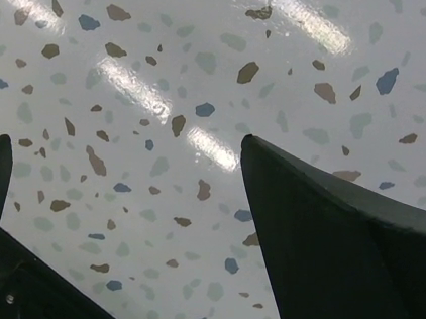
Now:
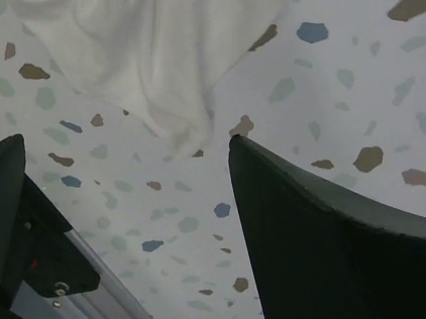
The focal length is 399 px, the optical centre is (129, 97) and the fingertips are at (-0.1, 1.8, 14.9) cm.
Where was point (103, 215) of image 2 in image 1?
[149, 308]
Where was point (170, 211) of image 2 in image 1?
[194, 283]
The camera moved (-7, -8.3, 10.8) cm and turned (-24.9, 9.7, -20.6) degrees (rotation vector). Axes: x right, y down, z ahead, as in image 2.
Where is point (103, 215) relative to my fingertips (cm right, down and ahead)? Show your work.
In image 1: (149, 308)
Lens distortion: small
Corrected for the turn = (149, 308) rotated by (24.9, -9.7, 20.6) degrees = (44, 105)
Disparity in y = 105 - 215 = -110 px
Pixels from centre = 105 - 97 = 8 px
Depth = (focal length * move down - pixels from centre * move ahead) / disparity = (399 * (-8.3) - 8 * 10.8) / (-110) = (-3311.7 - 86.4) / (-110) = -3398.1 / (-110) = 30.9 cm
Right of the camera = (x - centre x) * depth / focal length = (103 - 129) * 30.9 / 399 = -2.0 cm
Down from the camera = (y - centre y) * depth / focal length = (215 - 97) * 30.9 / 399 = 9.1 cm
Offset = (right, down, depth) - fingertips = (-2.0, 9.1, 30.9) - (-0.1, 1.8, 14.9) = (-1.9, 7.3, 16.0) cm
If I closed now, would that point be between the fingertips? no
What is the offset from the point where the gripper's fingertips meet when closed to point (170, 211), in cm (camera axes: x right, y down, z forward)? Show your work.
In image 1: (194, 283)
Lens distortion: small
Corrected for the turn = (194, 283) rotated by (24.9, -9.7, 20.6) degrees = (90, 98)
Disparity in y = 98 - 211 = -113 px
Pixels from centre = 98 - 97 = 1 px
Depth = (focal length * move down - pixels from centre * move ahead) / disparity = (399 * (-8.3) - 1 * 10.8) / (-113) = (-3311.7 - 10.8) / (-113) = -3322.5 / (-113) = 29.4 cm
Right of the camera = (x - centre x) * depth / focal length = (170 - 129) * 29.4 / 399 = 3.0 cm
Down from the camera = (y - centre y) * depth / focal length = (211 - 97) * 29.4 / 399 = 8.4 cm
Offset = (right, down, depth) - fingertips = (3.0, 8.4, 29.4) - (-0.1, 1.8, 14.9) = (3.1, 6.6, 14.5) cm
If I closed now, would that point be between the fingertips? no
